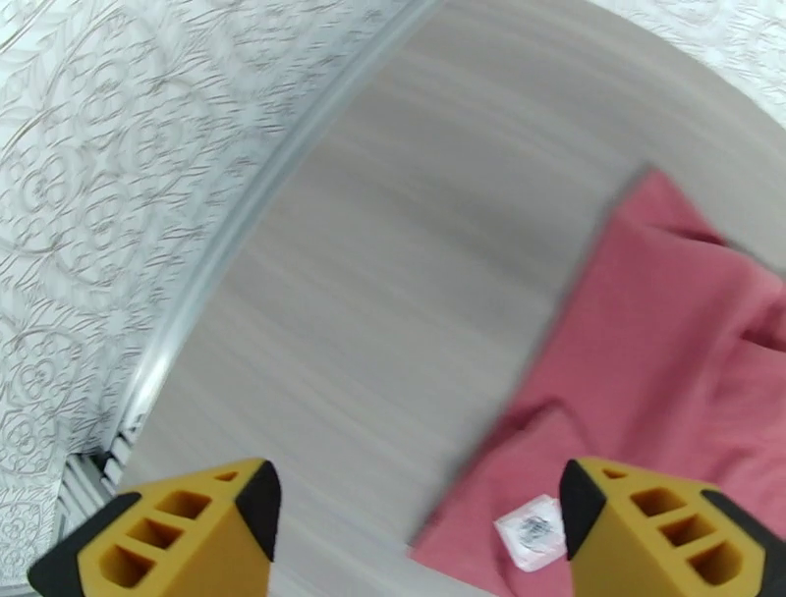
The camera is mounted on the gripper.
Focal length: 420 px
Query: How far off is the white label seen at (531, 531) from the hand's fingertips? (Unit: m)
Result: 0.203 meters.
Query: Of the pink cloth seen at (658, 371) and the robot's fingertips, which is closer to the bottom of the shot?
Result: The robot's fingertips.
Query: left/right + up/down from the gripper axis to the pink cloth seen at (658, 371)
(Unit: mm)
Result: Right 181 millimeters, down 83 millimeters.
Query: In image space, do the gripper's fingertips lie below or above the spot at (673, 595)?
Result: Above.
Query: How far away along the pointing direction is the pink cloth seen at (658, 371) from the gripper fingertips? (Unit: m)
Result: 0.138 meters.
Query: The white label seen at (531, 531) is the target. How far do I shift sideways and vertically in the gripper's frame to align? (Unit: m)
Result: Right 0.083 meters, down 0.169 meters.
